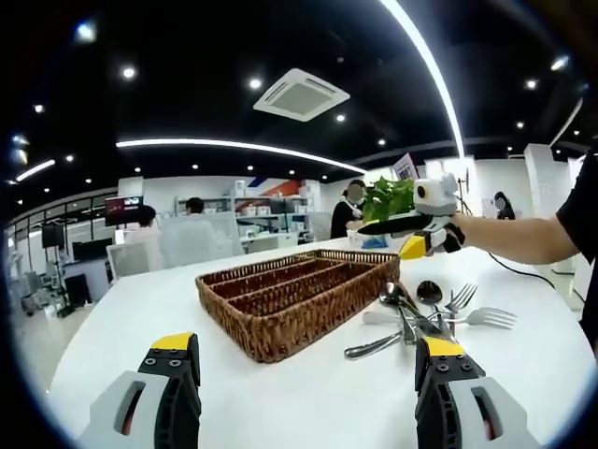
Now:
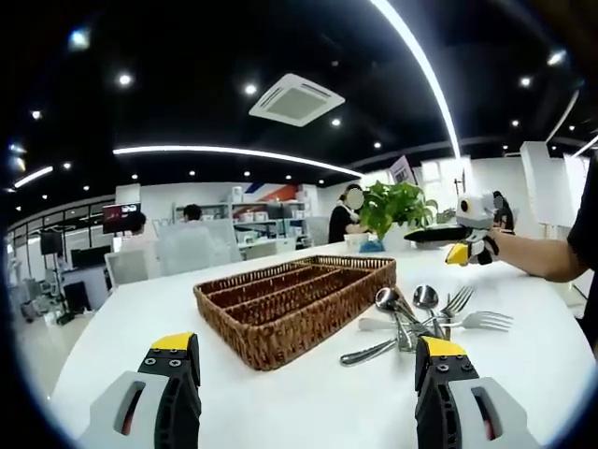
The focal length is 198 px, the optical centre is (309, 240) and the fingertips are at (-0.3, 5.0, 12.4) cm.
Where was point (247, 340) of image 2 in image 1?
[250, 331]
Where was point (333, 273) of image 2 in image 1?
[336, 267]
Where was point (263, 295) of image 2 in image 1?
[266, 286]
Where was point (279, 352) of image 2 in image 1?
[283, 344]
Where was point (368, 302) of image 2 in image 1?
[372, 296]
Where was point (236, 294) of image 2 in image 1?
[239, 285]
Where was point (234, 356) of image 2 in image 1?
[236, 348]
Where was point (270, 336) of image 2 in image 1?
[274, 327]
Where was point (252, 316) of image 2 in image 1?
[255, 308]
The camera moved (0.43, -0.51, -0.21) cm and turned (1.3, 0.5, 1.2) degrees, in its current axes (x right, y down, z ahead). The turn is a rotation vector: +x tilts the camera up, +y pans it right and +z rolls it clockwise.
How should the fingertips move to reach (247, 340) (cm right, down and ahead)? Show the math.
In image 1: (250, 331)
Lens distortion: too large to triangulate
Estimated depth ≈ 15.6 cm
Right of the camera ≈ -5.6 cm
Down from the camera ≈ 8.9 cm
From the fingertips = (right, down, depth) − fingertips = (-5.6, 8.9, 15.6) − (-0.3, 5.0, 12.4) = (-5.3, 3.9, 3.2) cm
Would closing now pinch that exact spot? no
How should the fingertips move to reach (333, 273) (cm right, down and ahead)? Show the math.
In image 1: (336, 267)
Lens distortion: small
Without the rotation = (336, 267) rotated by (-1.3, -0.5, -1.2) degrees = (335, 271)
Disparity in x = 335 − 333 = 2 px, too small to triangulate
Estimated depth ≈ 36.4 cm
Right of the camera = (x − centre x) × depth ÷ focal length = (333 − 309) × 36.4 ÷ 198 = 4.4 cm
Down from the camera = (y − centre y) × depth ÷ focal length = (273 − 240) × 36.4 ÷ 198 = 6.1 cm
From the fingertips = (right, down, depth) − fingertips = (4.4, 6.1, 36.4) − (-0.3, 5.0, 12.4) = (4.7, 1.1, 24.0) cm
Would closing now pinch that exact spot? no
